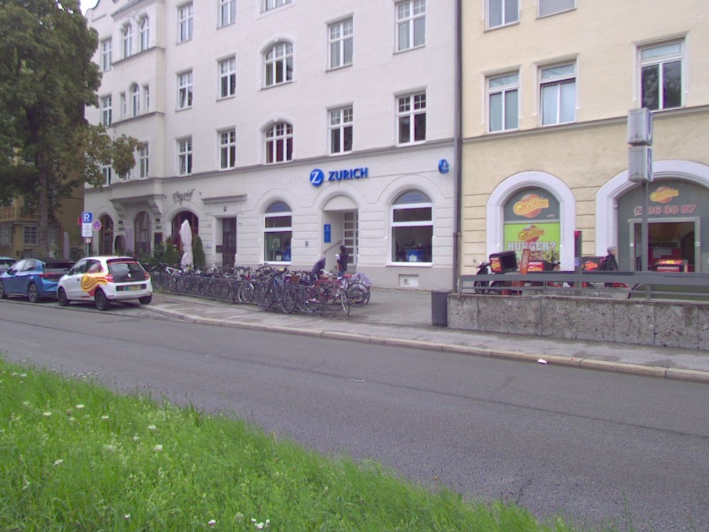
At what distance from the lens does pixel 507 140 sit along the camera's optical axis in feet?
64.6

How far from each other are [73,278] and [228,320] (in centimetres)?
696

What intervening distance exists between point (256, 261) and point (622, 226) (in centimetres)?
1514

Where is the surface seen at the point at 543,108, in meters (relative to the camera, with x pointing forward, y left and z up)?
(19.44, -6.09, 4.98)

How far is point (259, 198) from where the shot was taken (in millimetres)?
26518

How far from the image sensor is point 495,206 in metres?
20.0

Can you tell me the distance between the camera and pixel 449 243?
826 inches

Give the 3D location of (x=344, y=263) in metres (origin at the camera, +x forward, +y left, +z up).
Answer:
(21.13, 0.41, 0.08)

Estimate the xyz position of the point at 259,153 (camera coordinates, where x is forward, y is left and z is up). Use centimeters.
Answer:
(2650, 444, 505)

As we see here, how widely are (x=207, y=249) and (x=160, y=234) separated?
4.06 m

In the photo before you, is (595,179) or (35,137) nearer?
(595,179)

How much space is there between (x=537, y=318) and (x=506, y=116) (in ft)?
36.2

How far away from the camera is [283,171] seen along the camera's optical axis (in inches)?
1007

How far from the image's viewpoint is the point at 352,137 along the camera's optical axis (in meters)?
23.4

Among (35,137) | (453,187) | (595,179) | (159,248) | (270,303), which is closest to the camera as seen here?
(270,303)

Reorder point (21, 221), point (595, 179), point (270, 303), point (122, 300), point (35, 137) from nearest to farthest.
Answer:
point (270, 303) < point (122, 300) < point (595, 179) < point (35, 137) < point (21, 221)

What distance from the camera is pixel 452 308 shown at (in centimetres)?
1179

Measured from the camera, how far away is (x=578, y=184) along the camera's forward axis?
18.5 m

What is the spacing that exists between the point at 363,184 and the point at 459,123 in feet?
14.9

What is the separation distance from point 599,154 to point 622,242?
2.67 m

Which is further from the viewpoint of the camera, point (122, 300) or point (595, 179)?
point (595, 179)

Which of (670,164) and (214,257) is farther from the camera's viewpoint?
(214,257)

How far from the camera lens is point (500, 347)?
9.98 metres
